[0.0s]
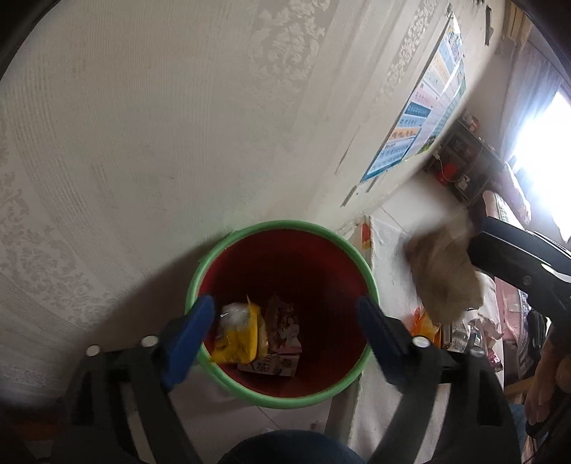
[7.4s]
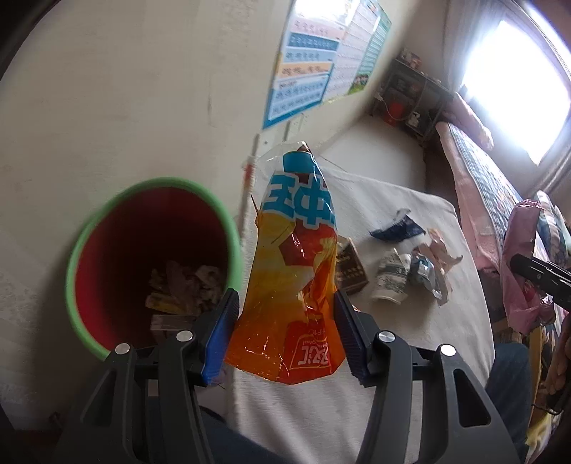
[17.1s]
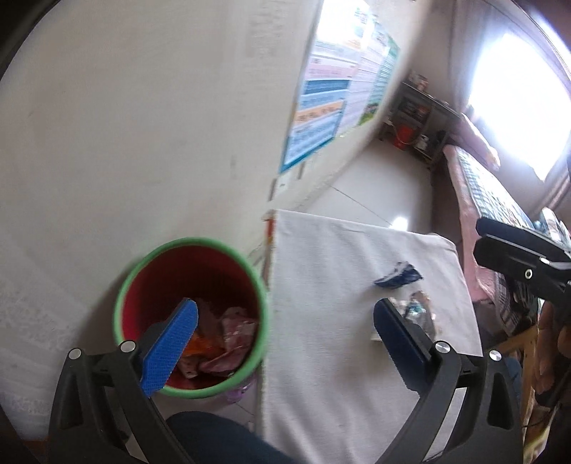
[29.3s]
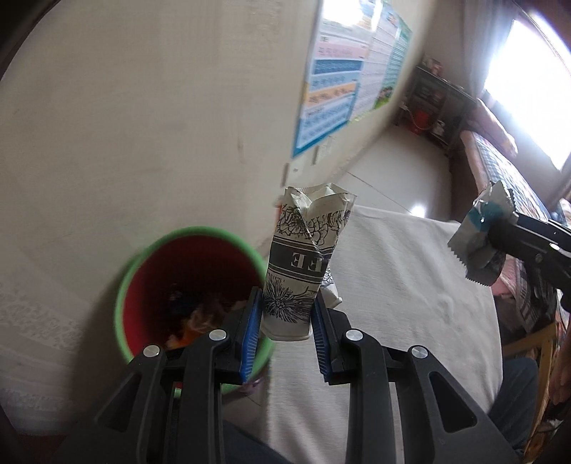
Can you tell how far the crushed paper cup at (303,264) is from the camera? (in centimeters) 10.5 centimeters.
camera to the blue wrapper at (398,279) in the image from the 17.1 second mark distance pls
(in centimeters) Maybe 36.9 centimeters.
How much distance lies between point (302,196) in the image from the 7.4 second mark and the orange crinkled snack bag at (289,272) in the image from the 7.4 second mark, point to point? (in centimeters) 3.6 centimeters
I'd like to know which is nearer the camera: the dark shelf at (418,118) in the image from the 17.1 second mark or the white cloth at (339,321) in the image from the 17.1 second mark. That would be the white cloth.
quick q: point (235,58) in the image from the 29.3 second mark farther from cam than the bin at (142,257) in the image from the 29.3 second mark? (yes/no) no
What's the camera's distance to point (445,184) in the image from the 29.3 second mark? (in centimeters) Estimated at 136.2 centimeters.
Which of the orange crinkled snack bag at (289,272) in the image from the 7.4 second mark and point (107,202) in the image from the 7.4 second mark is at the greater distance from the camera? Point (107,202) in the image from the 7.4 second mark is farther.
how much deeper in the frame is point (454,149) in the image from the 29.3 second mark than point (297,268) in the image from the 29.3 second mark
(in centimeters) About 146.4 centimeters further away.
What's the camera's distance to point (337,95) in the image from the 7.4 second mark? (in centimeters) The depth is 85.7 centimeters.
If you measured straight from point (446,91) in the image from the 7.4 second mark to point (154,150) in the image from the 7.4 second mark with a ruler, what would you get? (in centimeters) Best guess: 242.6 centimeters.
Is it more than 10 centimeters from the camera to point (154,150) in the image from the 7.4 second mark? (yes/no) yes
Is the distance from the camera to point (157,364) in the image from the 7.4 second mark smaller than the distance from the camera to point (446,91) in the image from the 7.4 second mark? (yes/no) yes
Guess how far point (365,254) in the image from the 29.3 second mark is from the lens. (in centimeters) Looks like 36.7 centimeters.
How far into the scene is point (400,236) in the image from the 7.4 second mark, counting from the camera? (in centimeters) That's 33.1 centimeters.
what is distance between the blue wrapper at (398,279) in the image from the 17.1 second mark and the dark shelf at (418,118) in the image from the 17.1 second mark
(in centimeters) Close to 231.3 centimeters.
